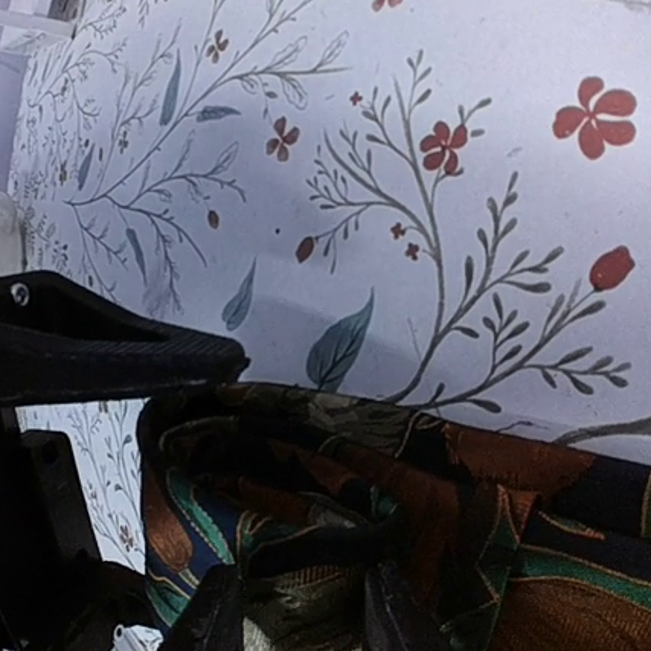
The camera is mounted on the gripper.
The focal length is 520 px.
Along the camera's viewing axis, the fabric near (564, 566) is eight centimetres out.
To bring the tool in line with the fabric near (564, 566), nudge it right.
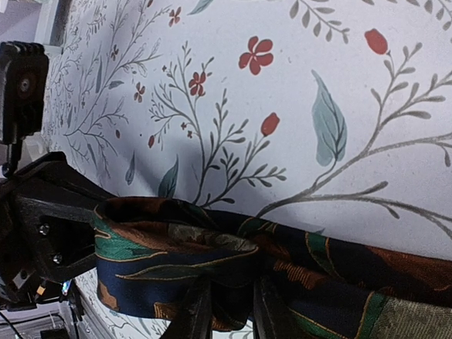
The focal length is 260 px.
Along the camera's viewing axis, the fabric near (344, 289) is seven centimetres out.
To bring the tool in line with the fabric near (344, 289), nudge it right.
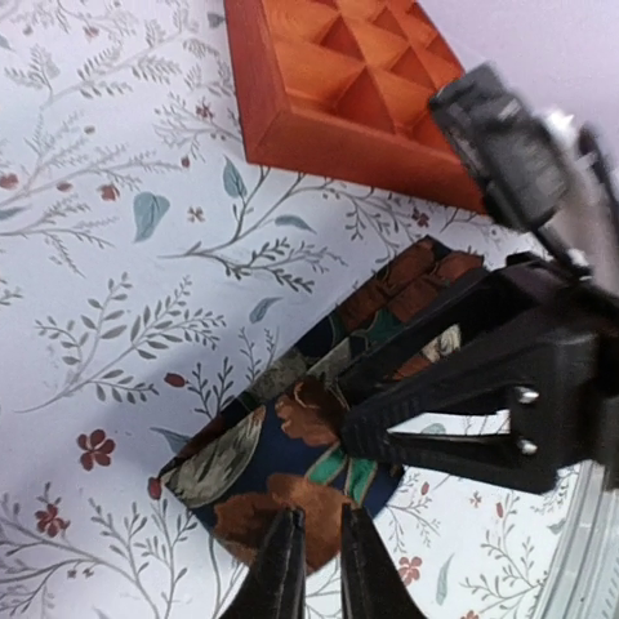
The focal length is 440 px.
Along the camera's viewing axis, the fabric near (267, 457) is fourteen centimetres out.
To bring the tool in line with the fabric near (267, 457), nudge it left.
